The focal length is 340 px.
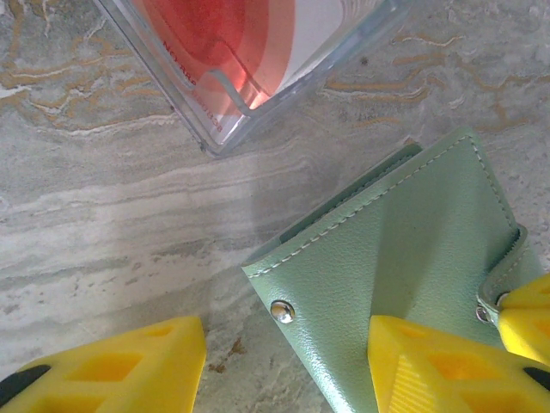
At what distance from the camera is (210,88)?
0.259 ft

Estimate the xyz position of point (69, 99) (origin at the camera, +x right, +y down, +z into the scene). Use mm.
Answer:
(-55, -28, 87)

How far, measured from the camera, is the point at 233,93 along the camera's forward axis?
0.070 metres

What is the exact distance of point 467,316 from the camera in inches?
3.89

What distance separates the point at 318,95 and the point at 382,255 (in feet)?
0.176

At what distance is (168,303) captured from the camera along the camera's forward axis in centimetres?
9.2

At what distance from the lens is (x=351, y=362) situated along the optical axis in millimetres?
92

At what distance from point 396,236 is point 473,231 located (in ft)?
0.086

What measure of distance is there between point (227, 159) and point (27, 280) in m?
0.059

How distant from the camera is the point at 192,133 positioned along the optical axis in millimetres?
96

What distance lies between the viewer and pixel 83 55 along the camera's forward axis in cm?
8.9

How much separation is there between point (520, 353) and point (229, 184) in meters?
0.086

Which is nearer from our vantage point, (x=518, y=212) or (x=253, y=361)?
(x=253, y=361)

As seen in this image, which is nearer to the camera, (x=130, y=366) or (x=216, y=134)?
(x=130, y=366)

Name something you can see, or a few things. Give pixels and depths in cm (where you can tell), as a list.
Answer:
- clear stand (258, 95)
- snap button (281, 311): 8.9 cm

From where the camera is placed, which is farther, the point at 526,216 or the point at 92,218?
the point at 526,216

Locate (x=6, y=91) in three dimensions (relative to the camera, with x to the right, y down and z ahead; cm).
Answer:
(-6.8, -2.9, 8.4)

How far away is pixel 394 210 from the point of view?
0.094 m
